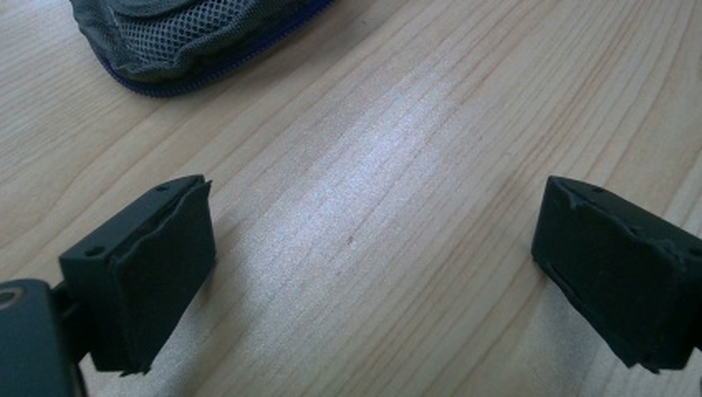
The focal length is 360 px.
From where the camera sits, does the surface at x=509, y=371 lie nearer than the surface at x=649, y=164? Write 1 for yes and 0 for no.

1

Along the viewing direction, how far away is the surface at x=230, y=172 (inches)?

4.3 inches

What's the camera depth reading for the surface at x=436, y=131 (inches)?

4.6 inches

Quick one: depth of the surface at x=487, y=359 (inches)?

3.5 inches

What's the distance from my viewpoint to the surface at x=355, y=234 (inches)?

4.0 inches

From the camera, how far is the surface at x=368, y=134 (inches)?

4.5 inches

